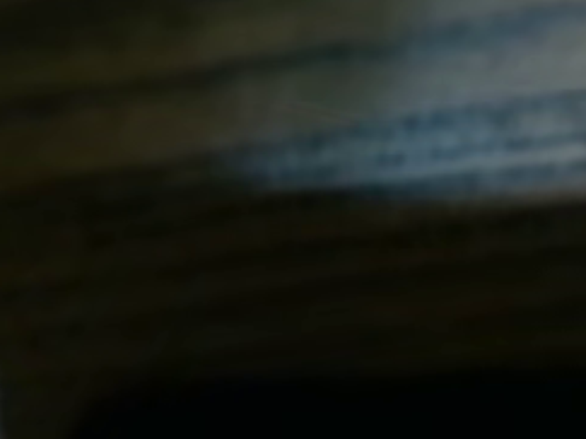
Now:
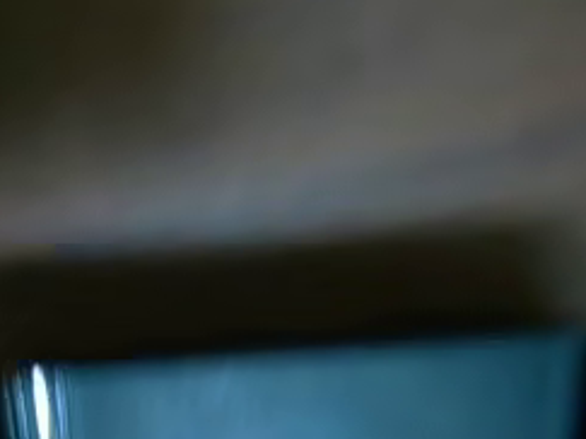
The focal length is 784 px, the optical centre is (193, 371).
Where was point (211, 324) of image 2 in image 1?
[452, 333]
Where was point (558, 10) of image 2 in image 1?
out of view
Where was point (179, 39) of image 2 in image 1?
out of view
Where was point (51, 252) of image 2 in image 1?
[185, 186]
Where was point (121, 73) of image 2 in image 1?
out of view
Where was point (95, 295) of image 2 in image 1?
[256, 271]
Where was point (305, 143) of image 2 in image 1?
out of view
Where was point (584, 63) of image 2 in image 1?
out of view
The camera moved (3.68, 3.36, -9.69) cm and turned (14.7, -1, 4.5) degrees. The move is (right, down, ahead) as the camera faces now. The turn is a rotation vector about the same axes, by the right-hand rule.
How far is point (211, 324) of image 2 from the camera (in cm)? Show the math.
In image 1: (452, 333)
Lens distortion: small
Corrected for the turn = (452, 333) rotated by (-14.7, 1, -4.5) degrees = (476, 515)
Shift in x = 476 − 211 = 265 px
Pixels from centre = 476 − 193 = 283 px
Depth = (focal length × move right − pixels from centre × move ahead) ÷ shift = (784 × 3.68 − 283 × (-9.69)) ÷ 265 = (2885.12 − (-2742.27)) ÷ 265 = 5627.39 ÷ 265 = 21.2 cm
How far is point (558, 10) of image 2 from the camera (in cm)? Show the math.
In image 1: out of view, so can't triangulate
Depth by eye ≈ 19.5 cm
